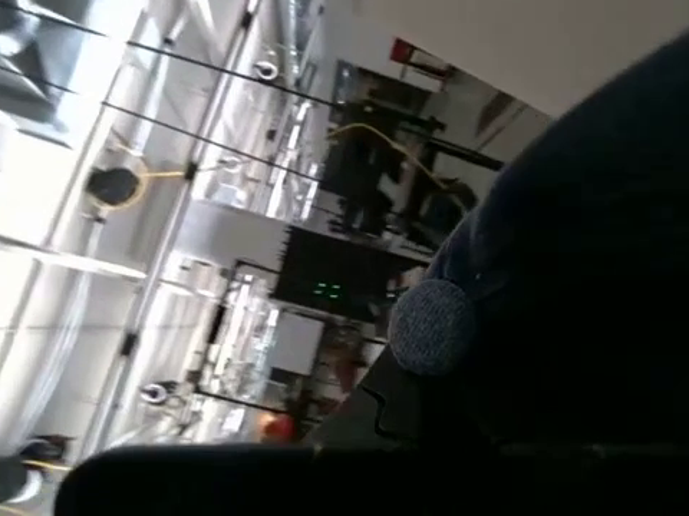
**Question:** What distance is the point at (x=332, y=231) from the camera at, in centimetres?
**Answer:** 312.2 cm

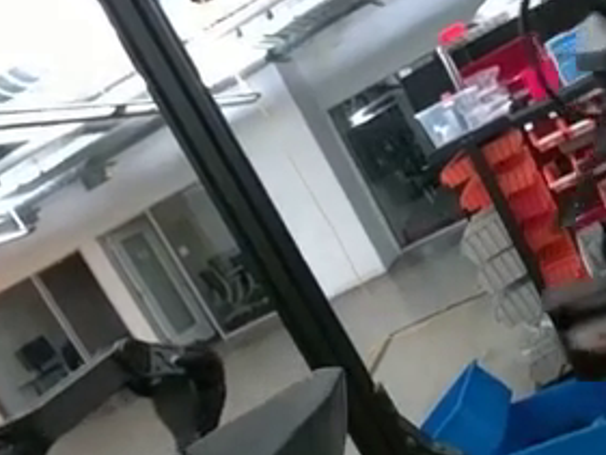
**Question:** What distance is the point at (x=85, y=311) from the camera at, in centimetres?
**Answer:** 573.4 cm

